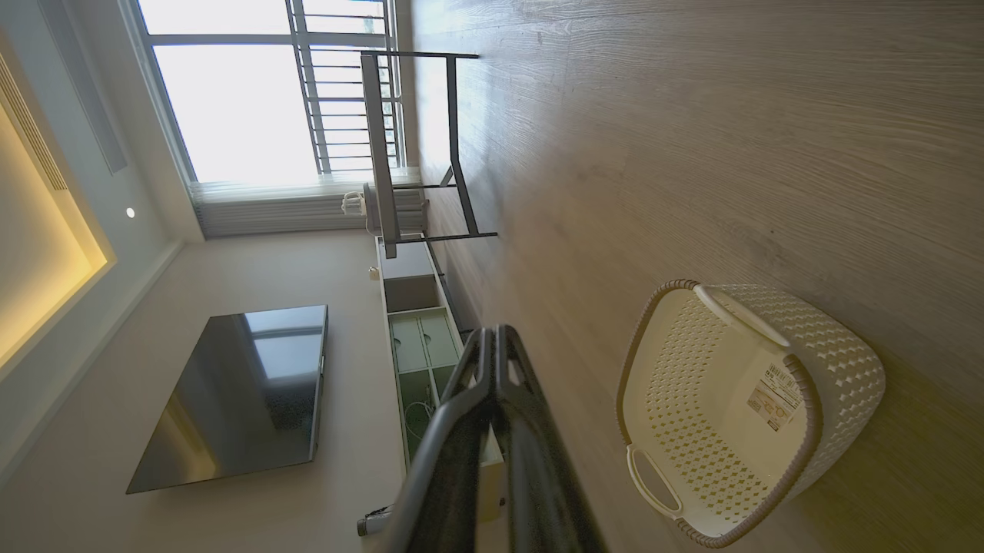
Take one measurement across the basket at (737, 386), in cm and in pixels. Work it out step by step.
Actual span ~ 32.0 cm
Edges: (648, 502), (804, 301)
Span in the image = sqrt((804 - 648)**2 + (502 - 301)**2) = 254 px
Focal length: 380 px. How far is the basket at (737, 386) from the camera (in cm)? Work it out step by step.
Distance from the camera = focal length * actual span / span in the image = 380 * 32.0 / 254 = 47.9 cm
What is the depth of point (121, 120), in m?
2.724
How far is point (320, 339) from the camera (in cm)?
224.3
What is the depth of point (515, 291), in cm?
145.8
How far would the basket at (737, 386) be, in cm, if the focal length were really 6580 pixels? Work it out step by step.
Distance from the camera = focal length * actual span / span in the image = 6580 * 32.0 / 254 = 829.0 cm
